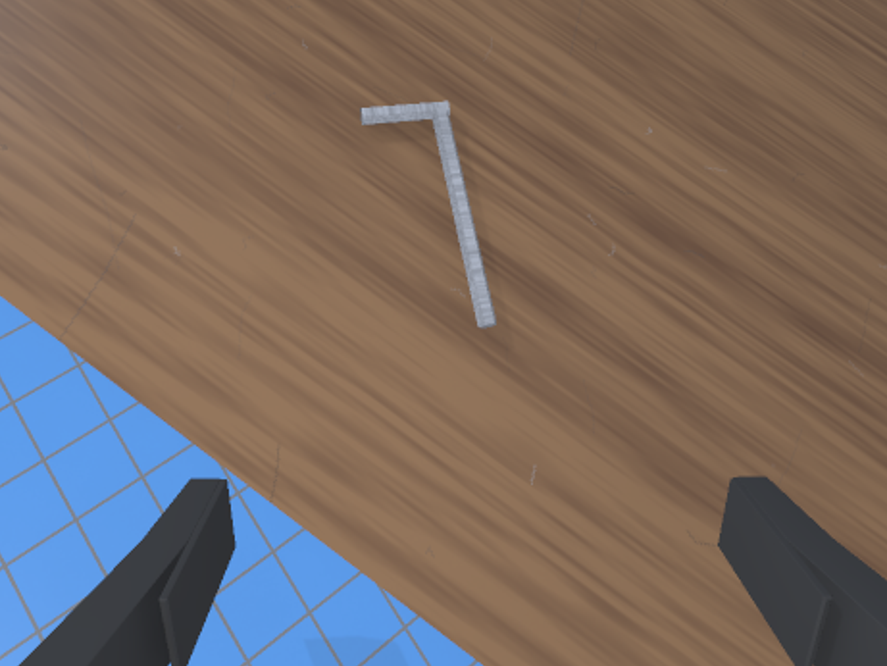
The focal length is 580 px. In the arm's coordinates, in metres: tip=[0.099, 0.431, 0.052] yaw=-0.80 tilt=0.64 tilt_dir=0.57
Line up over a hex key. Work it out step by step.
Hex key: at (455, 193)
Spot straight below the gripper: (450, 502)
Gap right in the image ≈ 0.002 m
Gap up in the image ≈ 0.078 m
Image right, in the arm's axes = (cos(yaw), sin(yaw)) = (cos(-0.80), sin(-0.80)) = (0.697, -0.717)
Image up, in the arm's axes = (-sin(yaw), cos(yaw)) = (0.717, 0.697)
Move = gap right · image right + gap up · image up = 0.002 · (0.697, -0.717) + 0.078 · (0.717, 0.697) = (0.057, 0.053) m
Target = tip + move = (0.099, 0.431) + (0.057, 0.053) = (0.156, 0.484) m
Length of the move = √(0.057² + 0.053²) = 0.078 m
Lined up to begin with (within 0.02 m)? 0.078 ≥ 0.02, so no
